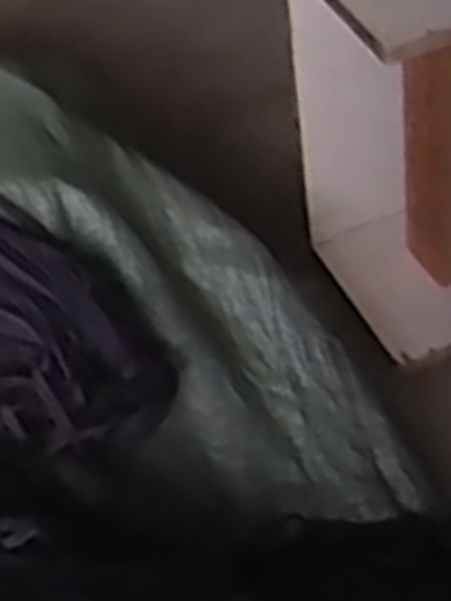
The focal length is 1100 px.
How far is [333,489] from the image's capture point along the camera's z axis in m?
1.031

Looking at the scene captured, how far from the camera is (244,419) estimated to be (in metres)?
1.007

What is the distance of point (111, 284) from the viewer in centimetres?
93.1

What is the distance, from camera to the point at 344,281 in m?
1.306

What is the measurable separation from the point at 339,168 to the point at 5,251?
524 millimetres

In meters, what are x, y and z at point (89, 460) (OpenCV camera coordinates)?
(-0.100, 0.116, 0.846)

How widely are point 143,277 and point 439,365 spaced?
385mm

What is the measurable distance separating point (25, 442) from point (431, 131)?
0.573 m

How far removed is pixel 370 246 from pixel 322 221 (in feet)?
0.213

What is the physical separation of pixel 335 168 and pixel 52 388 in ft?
1.816

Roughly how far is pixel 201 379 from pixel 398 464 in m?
0.207

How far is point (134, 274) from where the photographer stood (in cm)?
95.1

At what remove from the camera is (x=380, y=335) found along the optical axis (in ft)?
4.175

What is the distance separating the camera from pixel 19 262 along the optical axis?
2.737 feet

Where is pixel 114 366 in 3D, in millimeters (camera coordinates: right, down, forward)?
(-84, 49, 862)

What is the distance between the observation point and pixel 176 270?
3.384 feet

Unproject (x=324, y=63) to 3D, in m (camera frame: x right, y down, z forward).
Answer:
(0.103, -0.247, 1.130)

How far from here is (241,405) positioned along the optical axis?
100.8 cm
